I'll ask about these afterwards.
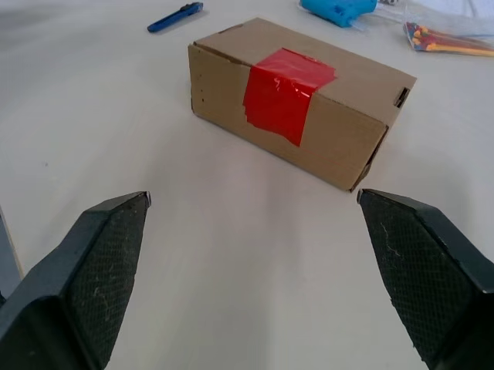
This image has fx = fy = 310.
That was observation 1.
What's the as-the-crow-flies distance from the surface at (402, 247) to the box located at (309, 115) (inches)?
around 5.7in
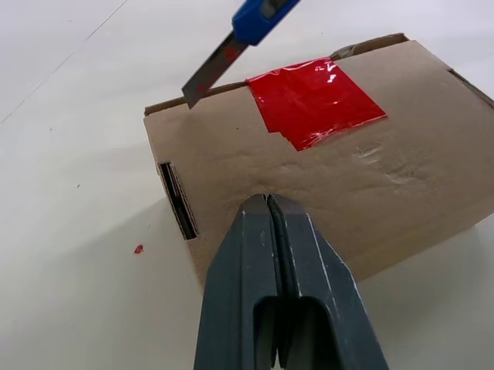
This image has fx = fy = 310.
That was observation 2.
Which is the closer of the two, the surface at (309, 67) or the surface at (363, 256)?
the surface at (363, 256)
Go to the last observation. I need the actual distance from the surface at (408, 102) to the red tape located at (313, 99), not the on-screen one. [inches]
around 1.7in
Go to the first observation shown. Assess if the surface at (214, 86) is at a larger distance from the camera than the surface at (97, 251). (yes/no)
yes
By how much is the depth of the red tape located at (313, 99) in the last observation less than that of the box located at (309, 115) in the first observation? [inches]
3.0in
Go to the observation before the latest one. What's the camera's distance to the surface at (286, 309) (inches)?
around 6.3in
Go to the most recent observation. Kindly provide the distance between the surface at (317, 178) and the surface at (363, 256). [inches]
around 1.2in
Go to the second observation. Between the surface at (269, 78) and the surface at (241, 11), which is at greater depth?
the surface at (269, 78)
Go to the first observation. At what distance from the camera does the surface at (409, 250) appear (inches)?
around 2.9in
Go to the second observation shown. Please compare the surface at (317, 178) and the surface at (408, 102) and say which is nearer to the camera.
the surface at (317, 178)
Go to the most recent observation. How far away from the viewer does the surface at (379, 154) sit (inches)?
around 4.7in
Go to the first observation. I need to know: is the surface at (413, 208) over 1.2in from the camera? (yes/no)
yes
